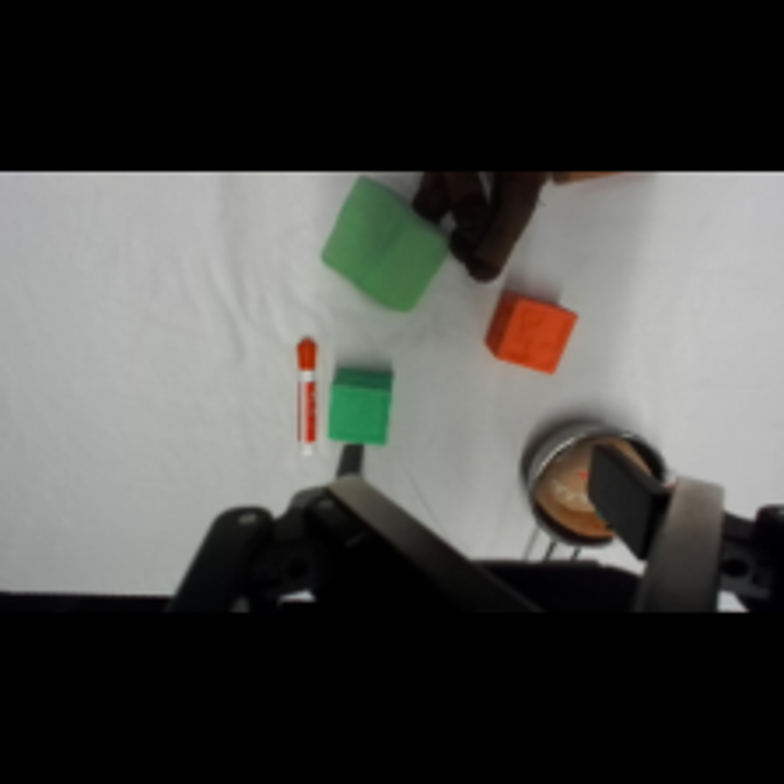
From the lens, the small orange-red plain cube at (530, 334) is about 365mm away.
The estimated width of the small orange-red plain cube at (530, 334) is 66mm.
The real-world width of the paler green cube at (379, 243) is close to 94mm.
